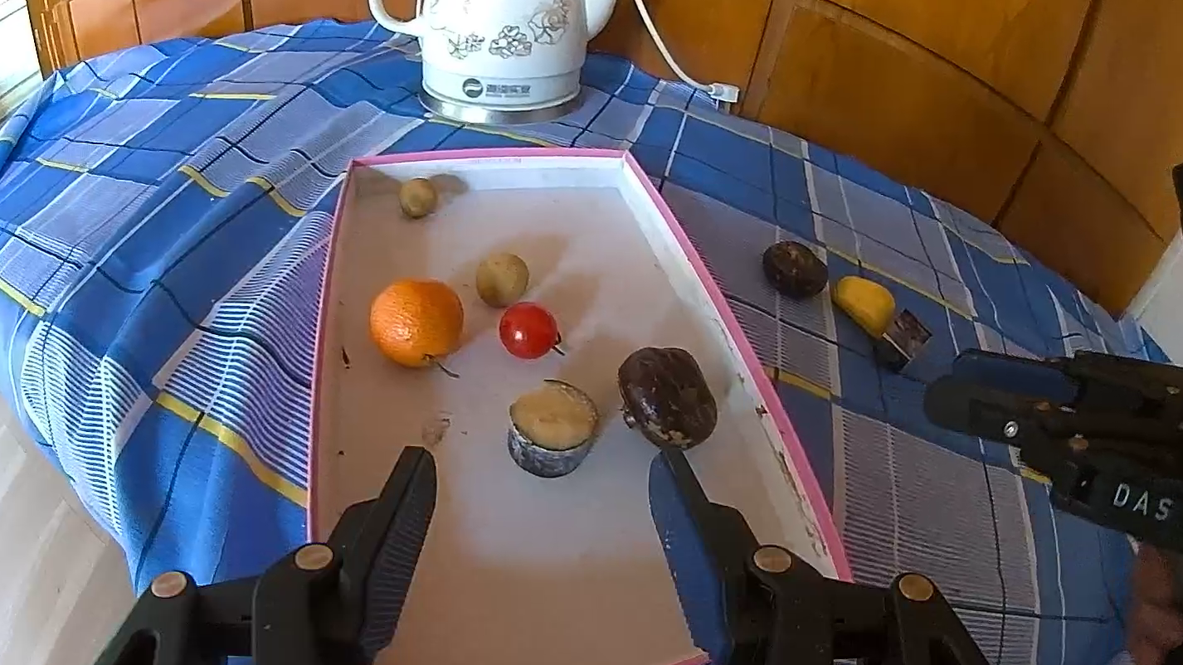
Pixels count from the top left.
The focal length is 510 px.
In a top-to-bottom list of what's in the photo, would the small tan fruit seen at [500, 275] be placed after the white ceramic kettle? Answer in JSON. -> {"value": "yes"}
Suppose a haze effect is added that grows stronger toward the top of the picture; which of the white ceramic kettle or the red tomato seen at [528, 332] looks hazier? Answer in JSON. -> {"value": "the white ceramic kettle"}
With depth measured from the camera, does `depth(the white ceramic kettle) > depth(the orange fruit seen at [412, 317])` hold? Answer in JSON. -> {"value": "yes"}
